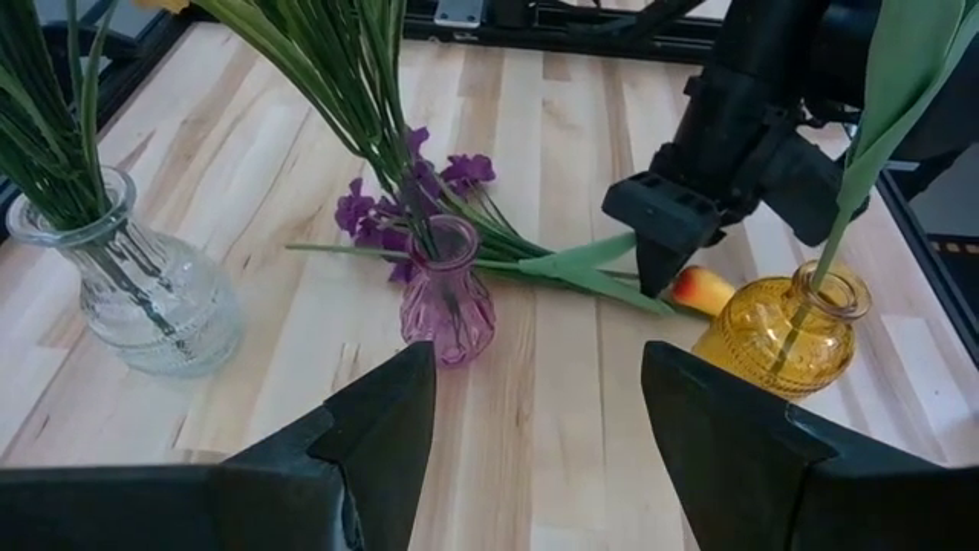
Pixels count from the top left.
(1) Would you agree or disagree with calling it a mistake to say the purple flower near x=355, y=205 is left of the gripper from the camera's view?
Solution: disagree
(2) Suppose the image is rotated 180 degrees. Which of the purple vase near x=447, y=303 or the purple flower near x=355, y=205 would end up nearer the top edge?
Solution: the purple vase
